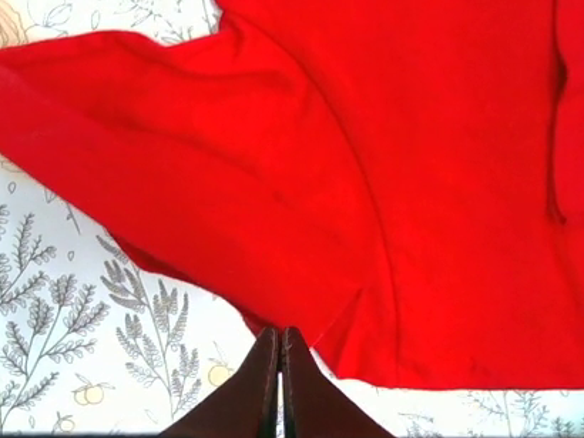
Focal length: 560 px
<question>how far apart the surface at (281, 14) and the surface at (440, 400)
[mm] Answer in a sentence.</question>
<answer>I'd say 212 millimetres.</answer>
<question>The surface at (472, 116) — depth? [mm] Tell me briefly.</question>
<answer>Depth: 274 millimetres.</answer>
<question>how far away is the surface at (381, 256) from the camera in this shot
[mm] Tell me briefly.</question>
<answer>Estimated at 275 millimetres.</answer>
